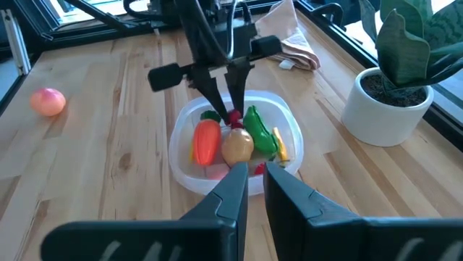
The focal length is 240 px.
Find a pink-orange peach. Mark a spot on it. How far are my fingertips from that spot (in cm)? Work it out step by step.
Where the fingertips would meet: at (256, 172), depth ≈ 10.9 cm
Pink-orange peach: at (48, 102), depth ≈ 43.1 cm
Forward = object depth − fingertip depth = 43.1 − 10.9 = 32.2 cm
Right of the fingertips ≈ -35.5 cm
Down from the fingertips ≈ -7.3 cm
Total distance = √(forward² + right² + down²) = √(32.2² + (-35.5)² + (-7.3)²) = 48.5 cm
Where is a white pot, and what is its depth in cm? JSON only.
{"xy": [382, 119], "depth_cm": 32.5}
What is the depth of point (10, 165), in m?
0.376
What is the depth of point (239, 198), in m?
0.070
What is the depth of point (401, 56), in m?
0.257
